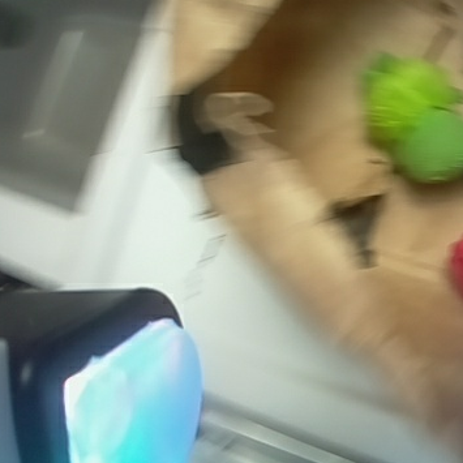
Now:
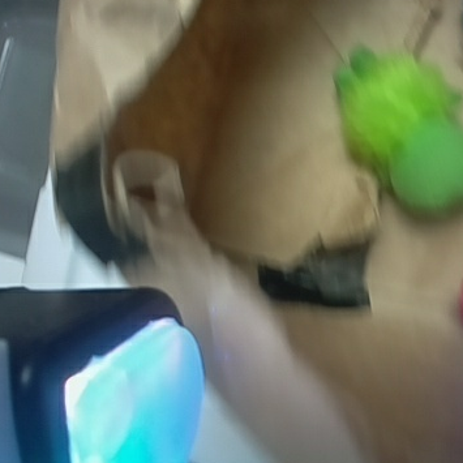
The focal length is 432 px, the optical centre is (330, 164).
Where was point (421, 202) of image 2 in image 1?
[425, 176]
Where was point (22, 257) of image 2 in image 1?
[80, 213]
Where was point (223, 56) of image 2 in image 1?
[271, 54]
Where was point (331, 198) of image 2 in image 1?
[352, 173]
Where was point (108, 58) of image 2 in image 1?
[214, 31]
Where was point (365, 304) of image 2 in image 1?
[373, 263]
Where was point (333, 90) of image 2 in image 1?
[359, 87]
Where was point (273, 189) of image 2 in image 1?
[303, 164]
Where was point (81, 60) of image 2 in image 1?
[194, 31]
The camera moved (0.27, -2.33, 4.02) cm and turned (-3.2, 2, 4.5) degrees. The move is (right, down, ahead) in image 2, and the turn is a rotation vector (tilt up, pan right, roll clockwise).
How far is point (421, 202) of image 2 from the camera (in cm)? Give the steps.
Match in image 1: (425, 176)
Lens distortion: small
With the camera's turn undone = (425, 176) rotated by (3.2, -2, -4.5) degrees = (409, 145)
Parallax in y = 145 − 202 = -57 px
Pixels from centre = 145 − 164 = -19 px
Depth = (focal length × move down − pixels from centre × move ahead) / parallax = (432 × (-2.33) − (-19) × 4.02) / (-57) = (-1006.56 − (-76.38)) / (-57) = -930.18 / (-57) = 16.3 cm
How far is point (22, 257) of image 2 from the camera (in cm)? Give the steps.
Match in image 1: (80, 213)
Lens distortion: too large to triangulate
Depth ≈ 23.8 cm
